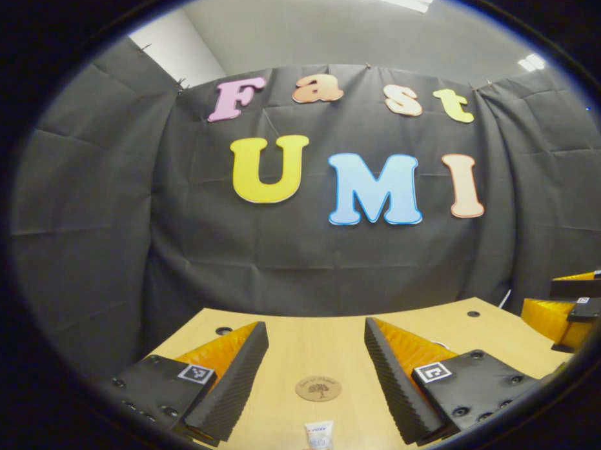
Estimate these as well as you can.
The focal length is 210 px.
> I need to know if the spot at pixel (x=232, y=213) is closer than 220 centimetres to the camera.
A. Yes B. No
A.
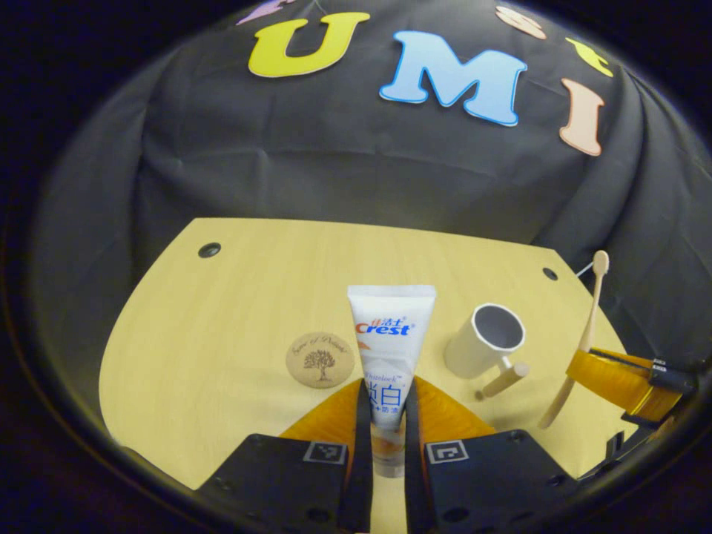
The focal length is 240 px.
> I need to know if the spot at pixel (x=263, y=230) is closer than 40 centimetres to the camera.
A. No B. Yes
A.
